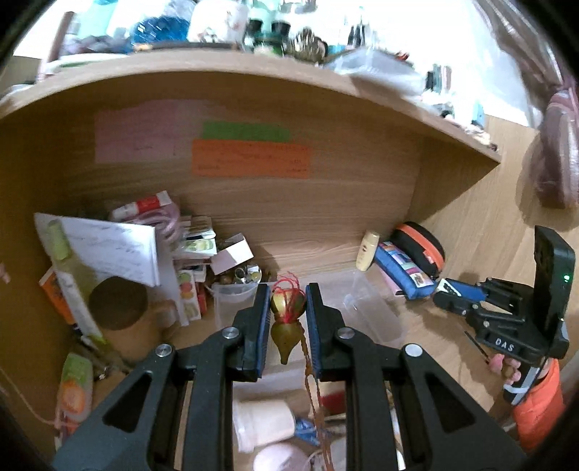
greater camera distance (the small gold gourd charm, point 240,120) - Point 240,120.
